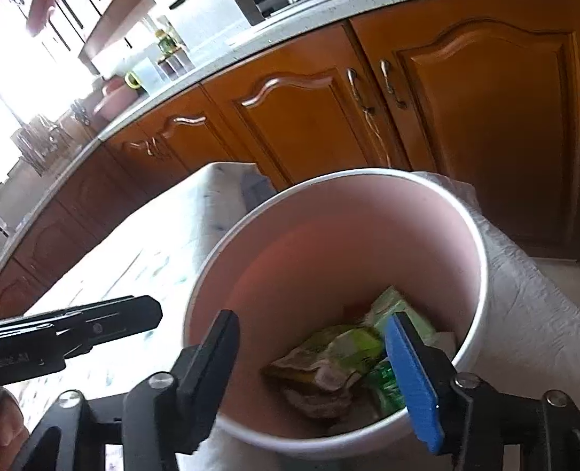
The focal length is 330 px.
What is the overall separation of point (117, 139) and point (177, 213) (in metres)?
1.15

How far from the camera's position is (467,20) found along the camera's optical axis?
38.6 cm

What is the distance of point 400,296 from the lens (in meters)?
0.30

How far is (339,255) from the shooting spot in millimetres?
304

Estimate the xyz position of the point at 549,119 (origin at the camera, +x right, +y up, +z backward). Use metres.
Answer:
(0.467, 0.211, -0.431)

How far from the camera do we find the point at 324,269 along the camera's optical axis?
31.5 cm

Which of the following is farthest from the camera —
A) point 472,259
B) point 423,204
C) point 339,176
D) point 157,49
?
point 157,49

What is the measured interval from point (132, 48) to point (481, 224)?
1987 millimetres

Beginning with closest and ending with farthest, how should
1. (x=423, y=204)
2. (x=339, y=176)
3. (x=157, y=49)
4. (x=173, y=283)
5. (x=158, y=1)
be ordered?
(x=423, y=204) → (x=339, y=176) → (x=173, y=283) → (x=158, y=1) → (x=157, y=49)

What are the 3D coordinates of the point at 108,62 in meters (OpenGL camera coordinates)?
(-1.253, 1.163, -1.758)

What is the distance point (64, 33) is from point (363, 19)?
1.74m

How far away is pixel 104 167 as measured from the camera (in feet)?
4.62

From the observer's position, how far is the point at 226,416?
0.16m

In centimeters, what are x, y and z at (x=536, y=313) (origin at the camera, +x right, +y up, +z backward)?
(28.7, -9.3, -29.8)

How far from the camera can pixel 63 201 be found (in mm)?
1281

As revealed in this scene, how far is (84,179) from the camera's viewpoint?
1.34 metres

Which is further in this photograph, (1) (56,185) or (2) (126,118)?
(1) (56,185)

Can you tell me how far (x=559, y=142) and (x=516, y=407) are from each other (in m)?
0.63

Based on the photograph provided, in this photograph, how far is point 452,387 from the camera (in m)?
0.07

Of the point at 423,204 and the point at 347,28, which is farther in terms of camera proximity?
the point at 347,28

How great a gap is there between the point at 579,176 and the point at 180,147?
1.18 metres

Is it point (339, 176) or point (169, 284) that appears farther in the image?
point (169, 284)

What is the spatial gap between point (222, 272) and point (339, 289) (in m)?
0.13
